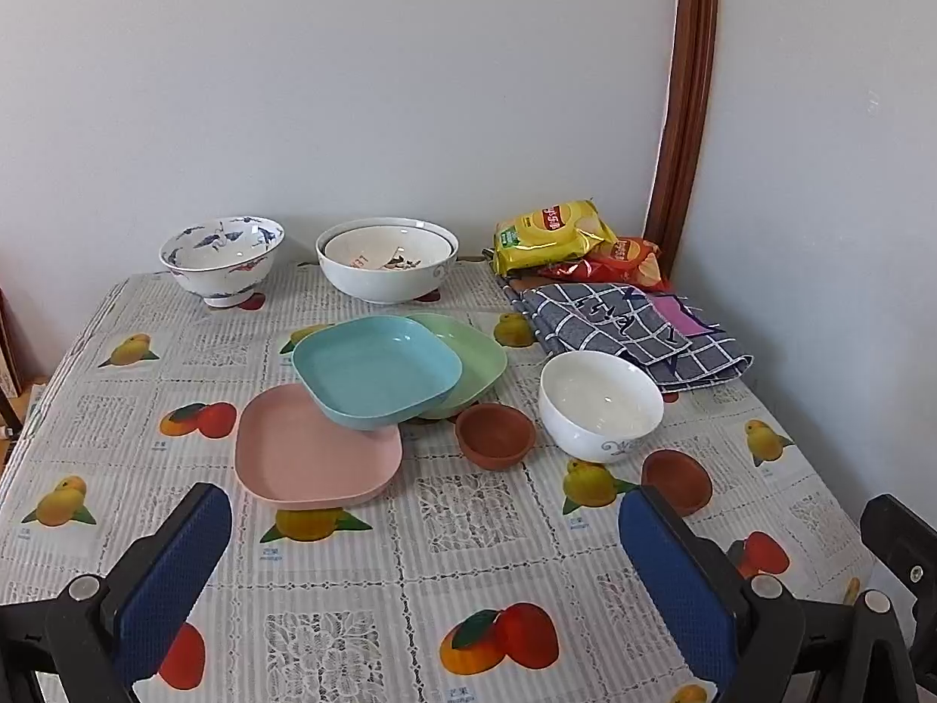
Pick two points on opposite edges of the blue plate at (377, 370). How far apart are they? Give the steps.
True span ≈ 13.6 cm
Edges: (311, 393), (445, 346)
Span in pixels = √((445 - 311)² + (393 - 346)²) = 142 px
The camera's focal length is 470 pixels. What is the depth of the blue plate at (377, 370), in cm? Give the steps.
Depth = focal length · true span / span in pixels = 470 · 13.6 / 142 = 45.0 cm
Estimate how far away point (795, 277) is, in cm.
52.5
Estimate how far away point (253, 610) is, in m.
0.280
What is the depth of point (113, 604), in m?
0.060
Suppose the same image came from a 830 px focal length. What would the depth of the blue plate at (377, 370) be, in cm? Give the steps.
Depth = focal length · true span / span in pixels = 830 · 13.6 / 142 = 79.5 cm
